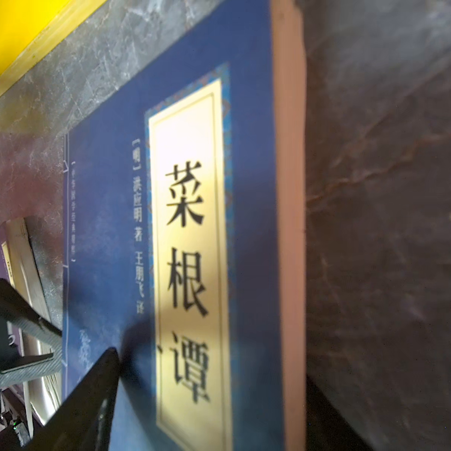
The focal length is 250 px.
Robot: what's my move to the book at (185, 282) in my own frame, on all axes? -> left by 0.0 inches, up by 1.7 inches and back by 0.3 inches
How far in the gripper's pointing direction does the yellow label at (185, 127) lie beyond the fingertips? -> approximately 0.4 inches
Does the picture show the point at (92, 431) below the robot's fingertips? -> yes
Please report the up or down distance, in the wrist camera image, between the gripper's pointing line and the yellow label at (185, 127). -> up by 3.1 inches
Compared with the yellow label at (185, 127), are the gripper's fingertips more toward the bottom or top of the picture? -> bottom
